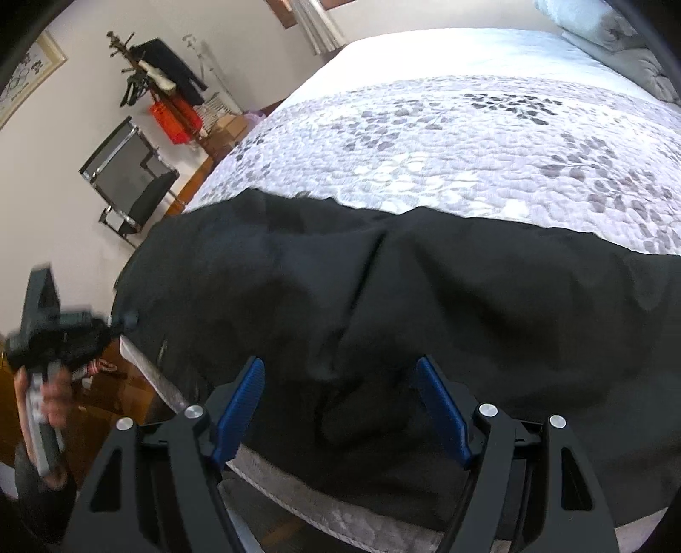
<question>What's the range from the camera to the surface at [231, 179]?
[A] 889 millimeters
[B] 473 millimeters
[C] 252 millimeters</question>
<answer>B</answer>
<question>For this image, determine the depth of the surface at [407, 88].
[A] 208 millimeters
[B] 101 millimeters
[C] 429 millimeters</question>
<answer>C</answer>
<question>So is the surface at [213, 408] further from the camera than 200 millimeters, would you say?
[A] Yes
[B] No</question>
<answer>B</answer>
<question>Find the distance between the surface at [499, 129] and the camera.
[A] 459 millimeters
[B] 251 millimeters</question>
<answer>B</answer>
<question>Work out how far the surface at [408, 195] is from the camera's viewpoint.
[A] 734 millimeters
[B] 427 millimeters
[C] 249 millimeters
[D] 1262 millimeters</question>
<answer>C</answer>
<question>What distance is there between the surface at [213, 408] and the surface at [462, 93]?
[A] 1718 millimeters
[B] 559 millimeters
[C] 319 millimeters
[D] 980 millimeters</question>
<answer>B</answer>
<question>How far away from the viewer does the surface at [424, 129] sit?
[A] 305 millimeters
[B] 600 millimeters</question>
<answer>A</answer>
